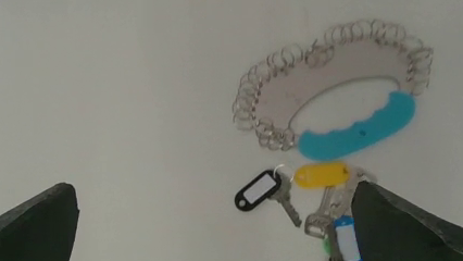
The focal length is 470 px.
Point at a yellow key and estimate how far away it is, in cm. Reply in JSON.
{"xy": [325, 174], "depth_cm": 42.0}
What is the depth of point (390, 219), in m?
0.117
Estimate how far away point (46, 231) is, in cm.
12.1
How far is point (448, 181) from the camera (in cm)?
39.5
